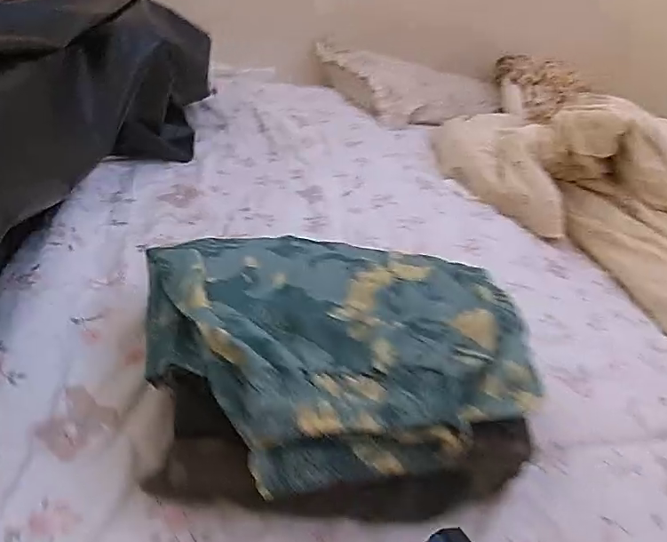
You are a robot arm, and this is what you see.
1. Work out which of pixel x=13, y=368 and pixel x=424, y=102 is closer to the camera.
Pixel x=13, y=368
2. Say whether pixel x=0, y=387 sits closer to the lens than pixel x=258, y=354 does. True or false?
False
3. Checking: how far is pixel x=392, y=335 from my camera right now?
0.402 m
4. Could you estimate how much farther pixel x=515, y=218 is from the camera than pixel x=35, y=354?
0.576 m
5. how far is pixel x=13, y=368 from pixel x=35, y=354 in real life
0.029 m
